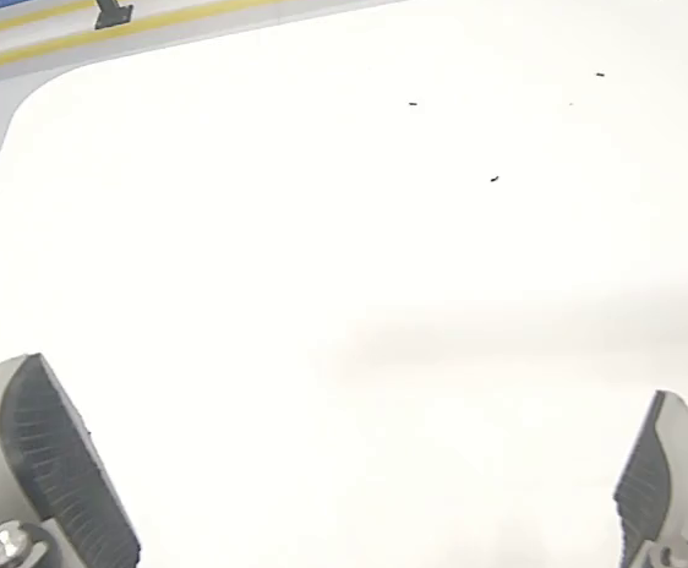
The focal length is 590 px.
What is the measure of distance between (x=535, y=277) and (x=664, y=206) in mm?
72

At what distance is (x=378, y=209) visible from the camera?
0.937 ft

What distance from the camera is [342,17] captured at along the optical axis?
16.19 inches

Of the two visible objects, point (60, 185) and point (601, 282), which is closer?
point (601, 282)

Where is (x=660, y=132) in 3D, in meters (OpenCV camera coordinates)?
(0.156, -0.074, 0.294)

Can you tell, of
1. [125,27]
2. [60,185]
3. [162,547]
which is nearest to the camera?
[162,547]

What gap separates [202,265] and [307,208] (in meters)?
0.058

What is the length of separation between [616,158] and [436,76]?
11.7cm

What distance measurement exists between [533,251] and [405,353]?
0.256 ft

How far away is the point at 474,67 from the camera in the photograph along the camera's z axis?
0.352 m

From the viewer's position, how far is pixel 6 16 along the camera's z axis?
97.62 inches

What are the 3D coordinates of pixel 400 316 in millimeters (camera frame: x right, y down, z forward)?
(23, 13, 237)

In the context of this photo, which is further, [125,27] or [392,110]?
[125,27]

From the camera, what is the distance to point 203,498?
190 millimetres

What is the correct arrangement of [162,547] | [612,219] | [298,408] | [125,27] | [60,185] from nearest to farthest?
1. [162,547]
2. [298,408]
3. [612,219]
4. [60,185]
5. [125,27]

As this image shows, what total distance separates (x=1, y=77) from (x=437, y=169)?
2.486 m

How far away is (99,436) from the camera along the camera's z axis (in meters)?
0.215

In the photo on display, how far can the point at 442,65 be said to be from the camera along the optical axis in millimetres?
358

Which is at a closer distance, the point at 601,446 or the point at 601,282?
the point at 601,446

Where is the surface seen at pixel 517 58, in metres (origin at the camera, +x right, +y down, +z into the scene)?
(0.100, -0.130, 0.353)

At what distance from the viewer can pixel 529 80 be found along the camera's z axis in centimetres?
33.7

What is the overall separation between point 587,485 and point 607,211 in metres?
0.138

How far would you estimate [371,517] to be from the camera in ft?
0.580
